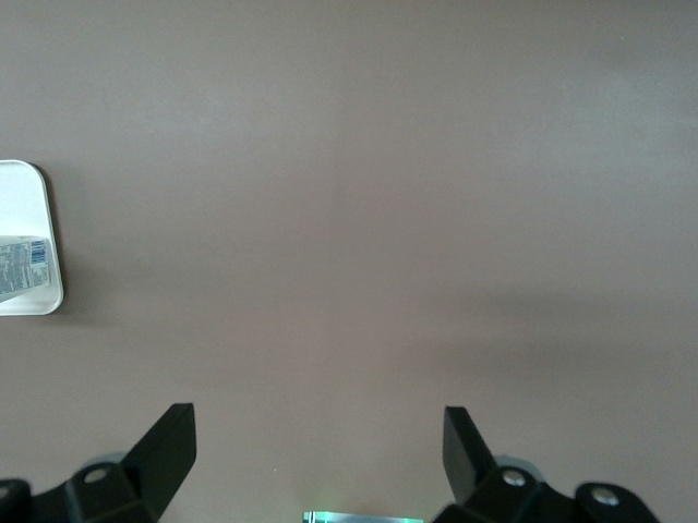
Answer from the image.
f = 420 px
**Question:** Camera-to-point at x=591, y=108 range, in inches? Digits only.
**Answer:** 21.5

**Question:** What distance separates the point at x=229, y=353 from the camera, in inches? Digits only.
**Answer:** 24.7

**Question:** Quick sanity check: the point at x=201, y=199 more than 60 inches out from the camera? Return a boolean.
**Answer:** False

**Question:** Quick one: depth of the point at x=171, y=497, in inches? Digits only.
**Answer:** 5.2

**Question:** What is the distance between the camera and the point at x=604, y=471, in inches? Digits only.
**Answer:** 25.5

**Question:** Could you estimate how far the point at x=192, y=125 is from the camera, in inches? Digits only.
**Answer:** 22.3

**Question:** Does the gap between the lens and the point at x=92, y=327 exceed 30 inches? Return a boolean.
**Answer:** False

